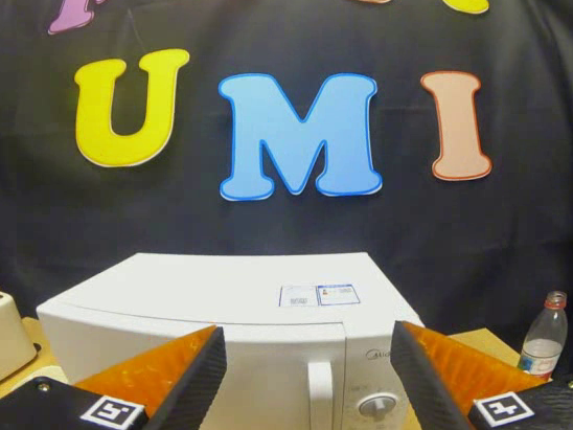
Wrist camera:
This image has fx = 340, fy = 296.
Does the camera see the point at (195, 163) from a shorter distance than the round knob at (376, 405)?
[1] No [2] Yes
[1]
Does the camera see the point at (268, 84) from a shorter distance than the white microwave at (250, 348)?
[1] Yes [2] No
[2]
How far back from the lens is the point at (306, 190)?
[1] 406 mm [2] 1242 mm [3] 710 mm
[3]
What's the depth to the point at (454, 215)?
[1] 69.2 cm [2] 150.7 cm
[1]
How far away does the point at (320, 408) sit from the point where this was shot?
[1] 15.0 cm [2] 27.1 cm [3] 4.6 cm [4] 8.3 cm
[2]
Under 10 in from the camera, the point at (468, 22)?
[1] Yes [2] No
[2]
